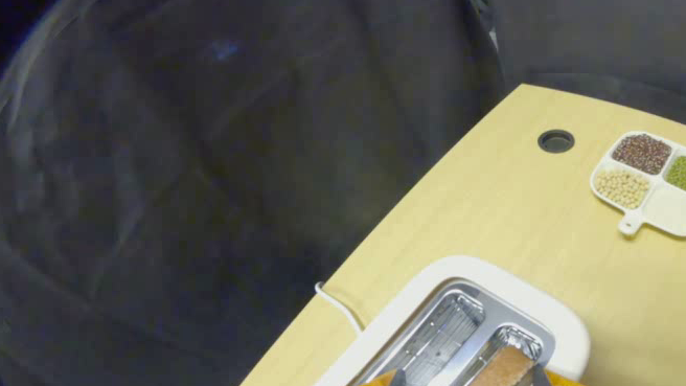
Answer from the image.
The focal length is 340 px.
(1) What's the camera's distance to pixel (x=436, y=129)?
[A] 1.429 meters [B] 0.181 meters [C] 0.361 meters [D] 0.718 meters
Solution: D
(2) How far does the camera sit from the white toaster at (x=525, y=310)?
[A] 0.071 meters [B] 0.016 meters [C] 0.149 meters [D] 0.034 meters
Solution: C
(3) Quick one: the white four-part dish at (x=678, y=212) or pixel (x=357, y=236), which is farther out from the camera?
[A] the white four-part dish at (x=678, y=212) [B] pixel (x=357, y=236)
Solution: B
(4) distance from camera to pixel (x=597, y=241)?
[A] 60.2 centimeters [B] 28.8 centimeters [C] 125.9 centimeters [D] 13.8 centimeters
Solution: B
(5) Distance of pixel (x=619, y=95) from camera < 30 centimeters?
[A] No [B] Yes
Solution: A
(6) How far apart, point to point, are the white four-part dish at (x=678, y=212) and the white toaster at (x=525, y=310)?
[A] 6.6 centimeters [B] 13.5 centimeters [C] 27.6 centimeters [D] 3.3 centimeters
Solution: C
